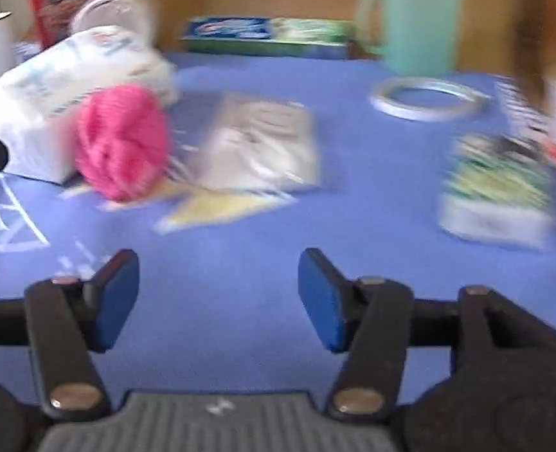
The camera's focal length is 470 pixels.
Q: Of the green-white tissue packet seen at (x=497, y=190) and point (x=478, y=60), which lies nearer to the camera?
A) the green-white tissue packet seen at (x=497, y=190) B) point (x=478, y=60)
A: A
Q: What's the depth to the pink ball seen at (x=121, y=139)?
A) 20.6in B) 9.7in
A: B
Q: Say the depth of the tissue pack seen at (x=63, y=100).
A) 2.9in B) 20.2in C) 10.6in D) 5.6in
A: C
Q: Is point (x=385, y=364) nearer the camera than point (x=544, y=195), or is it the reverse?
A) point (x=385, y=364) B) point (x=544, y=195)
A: A
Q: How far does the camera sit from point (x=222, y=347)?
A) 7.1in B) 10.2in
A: A
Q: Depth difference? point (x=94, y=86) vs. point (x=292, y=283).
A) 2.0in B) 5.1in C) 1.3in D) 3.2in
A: D
